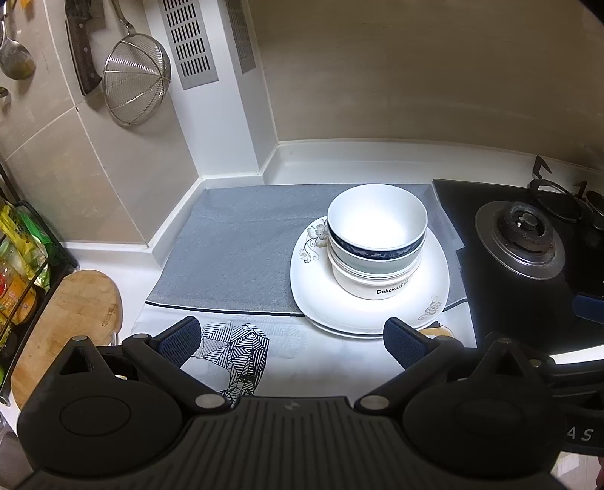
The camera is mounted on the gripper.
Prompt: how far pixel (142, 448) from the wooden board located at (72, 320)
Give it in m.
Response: roughly 0.561 m

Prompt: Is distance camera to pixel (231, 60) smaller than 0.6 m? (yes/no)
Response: yes

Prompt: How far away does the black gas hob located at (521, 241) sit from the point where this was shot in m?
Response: roughly 0.359 m

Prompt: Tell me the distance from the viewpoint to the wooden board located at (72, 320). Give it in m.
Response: roughly 0.415 m

